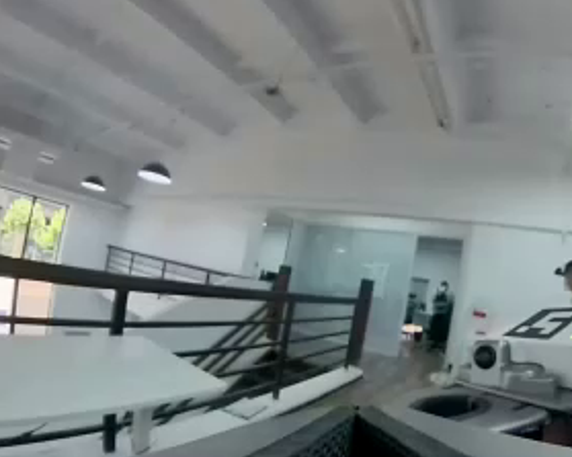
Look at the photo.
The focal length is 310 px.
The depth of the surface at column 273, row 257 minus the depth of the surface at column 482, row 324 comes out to 3.7 m.
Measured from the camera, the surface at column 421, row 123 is 4.0 m away.
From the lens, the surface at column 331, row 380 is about 3.2 m away.
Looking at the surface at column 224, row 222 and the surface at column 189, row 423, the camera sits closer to the surface at column 189, row 423.
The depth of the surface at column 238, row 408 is 2.2 m.
